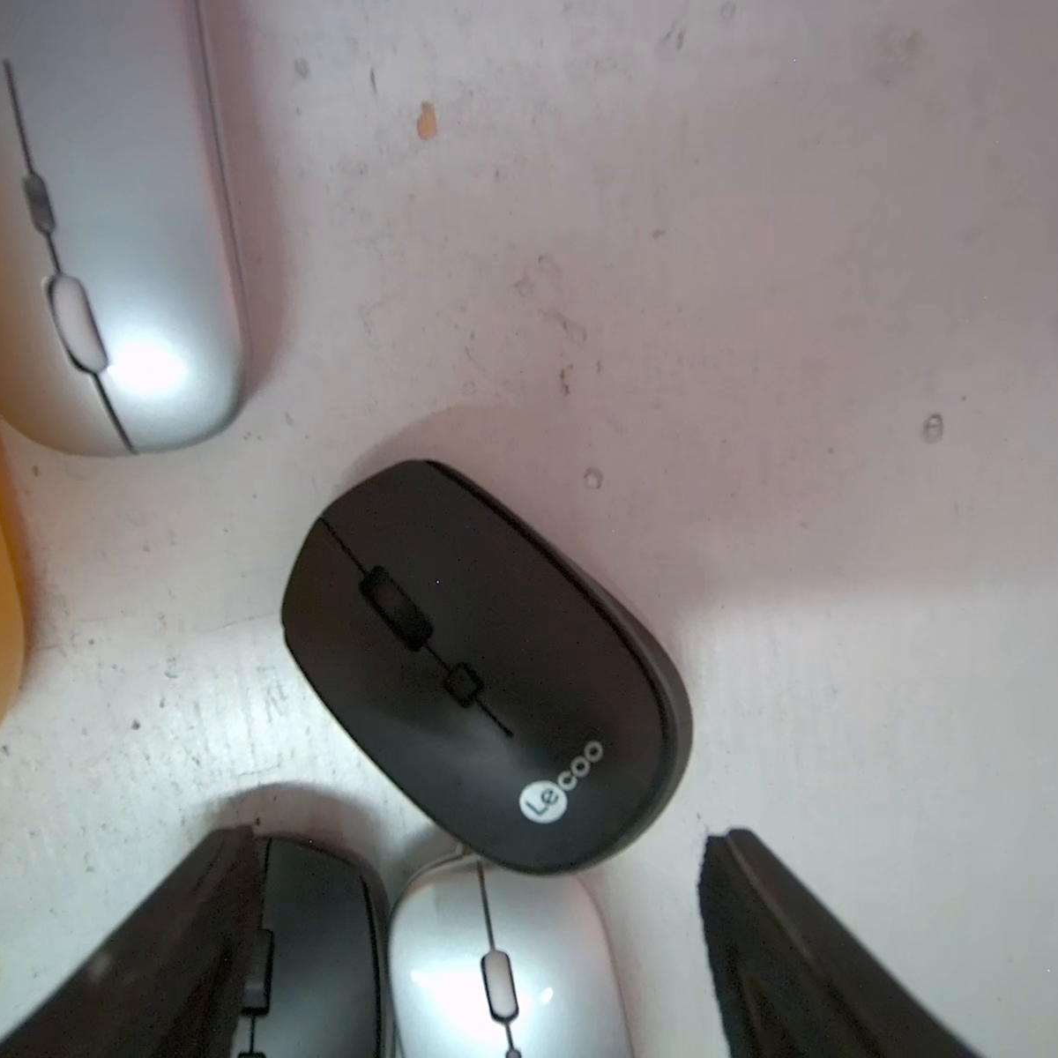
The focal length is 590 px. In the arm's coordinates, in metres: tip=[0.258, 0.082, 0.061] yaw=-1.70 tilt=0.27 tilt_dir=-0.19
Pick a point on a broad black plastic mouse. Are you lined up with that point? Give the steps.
Broad black plastic mouse: at (317, 957)
Where the gripper would land: (495, 771)
Offset right in the picture ~ -0.042 m
Offset up in the picture ~ -0.053 m
Picture right, in the arm's axes = (cos(yaw), sin(yaw)) = (cos(-1.70), sin(-1.70)) = (-0.129, -0.992)
Picture up, in the arm's axes = (-sin(yaw), cos(yaw)) = (0.992, -0.129)
Move = offset right * picture right + offset up * picture up = -0.042 * (-0.129, -0.992) + (-0.053) * (0.992, -0.129) = (-0.047, 0.049) m
Target = tip + move = (0.258, 0.082) + (-0.047, 0.049) = (0.211, 0.131) m
Length of the move = sqrt((-0.047)**2 + 0.049**2) = 0.068 m
Lined up (within 0.02 m)? 0.068 >= 0.02, so no
